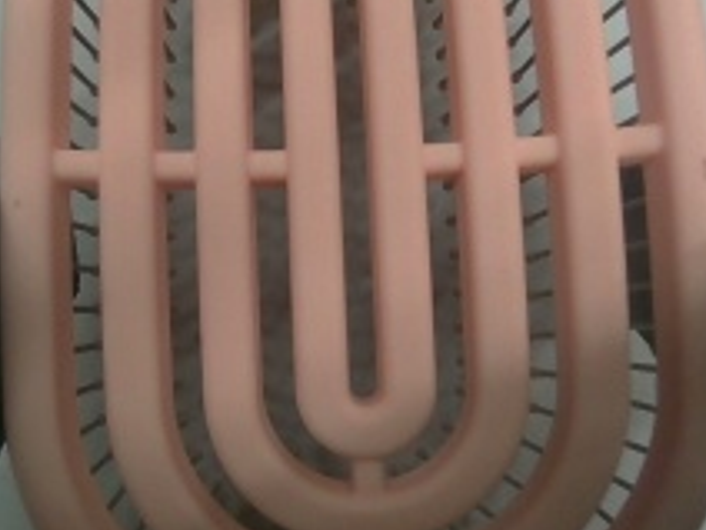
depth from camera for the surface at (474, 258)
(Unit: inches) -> About 3 inches from the camera.
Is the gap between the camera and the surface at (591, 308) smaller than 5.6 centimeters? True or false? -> false
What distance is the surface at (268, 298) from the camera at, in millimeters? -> Its depth is about 99 millimeters.
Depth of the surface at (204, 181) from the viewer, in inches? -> Approximately 3 inches.
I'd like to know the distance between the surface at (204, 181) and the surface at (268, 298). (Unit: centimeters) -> About 3 centimeters apart.
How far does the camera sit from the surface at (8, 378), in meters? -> The surface at (8, 378) sits about 0.07 meters away.
